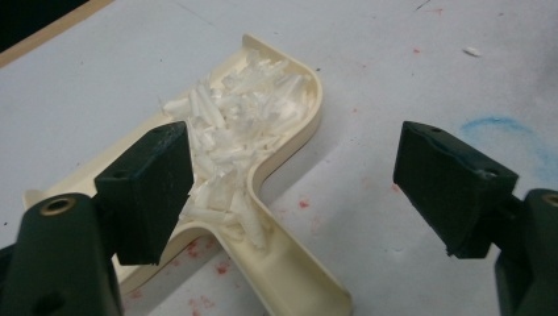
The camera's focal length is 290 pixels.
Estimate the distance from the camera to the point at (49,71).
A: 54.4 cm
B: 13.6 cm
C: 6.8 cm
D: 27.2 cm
D
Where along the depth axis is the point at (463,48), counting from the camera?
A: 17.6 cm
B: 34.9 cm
A
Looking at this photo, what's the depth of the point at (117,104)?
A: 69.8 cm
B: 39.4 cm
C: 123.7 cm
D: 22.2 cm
D
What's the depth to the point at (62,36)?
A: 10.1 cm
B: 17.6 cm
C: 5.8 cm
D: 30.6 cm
D
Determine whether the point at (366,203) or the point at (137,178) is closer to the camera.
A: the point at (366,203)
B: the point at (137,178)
B
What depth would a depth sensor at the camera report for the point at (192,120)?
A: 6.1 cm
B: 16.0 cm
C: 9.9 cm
B
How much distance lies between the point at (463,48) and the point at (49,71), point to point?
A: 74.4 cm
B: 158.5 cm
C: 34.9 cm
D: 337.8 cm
C
